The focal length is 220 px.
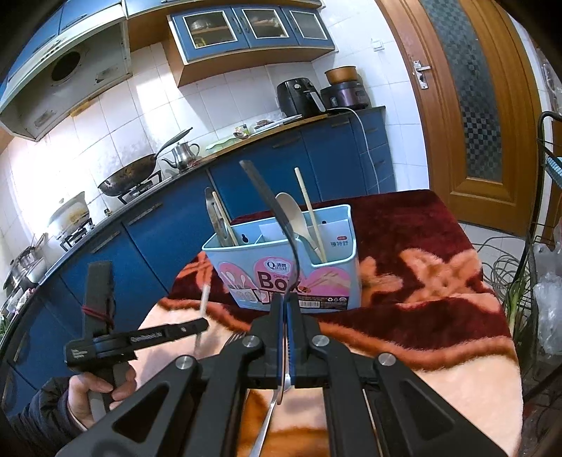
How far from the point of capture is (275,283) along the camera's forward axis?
254 millimetres

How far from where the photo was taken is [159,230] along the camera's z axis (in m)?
0.704

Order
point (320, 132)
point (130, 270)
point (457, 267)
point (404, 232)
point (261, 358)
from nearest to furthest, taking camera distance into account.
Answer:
point (261, 358), point (457, 267), point (404, 232), point (130, 270), point (320, 132)

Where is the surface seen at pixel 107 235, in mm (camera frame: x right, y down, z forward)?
(-630, -31, 591)

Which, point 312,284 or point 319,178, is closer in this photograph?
point 312,284

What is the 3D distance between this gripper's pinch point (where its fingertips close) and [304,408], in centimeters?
12.6

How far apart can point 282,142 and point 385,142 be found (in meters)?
0.860

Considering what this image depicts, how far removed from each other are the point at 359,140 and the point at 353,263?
46.23 inches

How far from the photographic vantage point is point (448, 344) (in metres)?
0.151

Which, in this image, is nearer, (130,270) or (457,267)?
(457,267)

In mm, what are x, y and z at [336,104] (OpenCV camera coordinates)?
(358, -909, 1166)

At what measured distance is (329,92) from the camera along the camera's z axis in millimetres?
1143

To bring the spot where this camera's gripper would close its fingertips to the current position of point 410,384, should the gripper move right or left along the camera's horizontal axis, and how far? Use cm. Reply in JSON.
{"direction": "right", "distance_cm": 4.2}

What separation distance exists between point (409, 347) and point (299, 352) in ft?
0.556

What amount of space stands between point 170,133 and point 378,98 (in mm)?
1368

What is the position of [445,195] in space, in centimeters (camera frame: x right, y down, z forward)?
(105.5, -31.4, 106.7)

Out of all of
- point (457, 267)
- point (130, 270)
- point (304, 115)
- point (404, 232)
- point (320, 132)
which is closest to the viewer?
point (457, 267)

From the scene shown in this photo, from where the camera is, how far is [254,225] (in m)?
0.295

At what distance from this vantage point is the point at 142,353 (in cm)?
28.1

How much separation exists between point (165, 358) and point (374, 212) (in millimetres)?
461

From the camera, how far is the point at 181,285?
426 mm

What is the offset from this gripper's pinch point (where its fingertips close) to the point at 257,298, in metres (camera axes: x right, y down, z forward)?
(-0.034, 0.038, 0.155)

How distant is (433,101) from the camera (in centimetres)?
78.0

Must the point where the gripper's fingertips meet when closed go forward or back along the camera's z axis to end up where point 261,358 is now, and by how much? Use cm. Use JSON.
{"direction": "back", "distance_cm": 5.4}

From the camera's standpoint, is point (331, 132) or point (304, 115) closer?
point (331, 132)

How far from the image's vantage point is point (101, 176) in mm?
848

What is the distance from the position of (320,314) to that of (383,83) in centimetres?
152.1
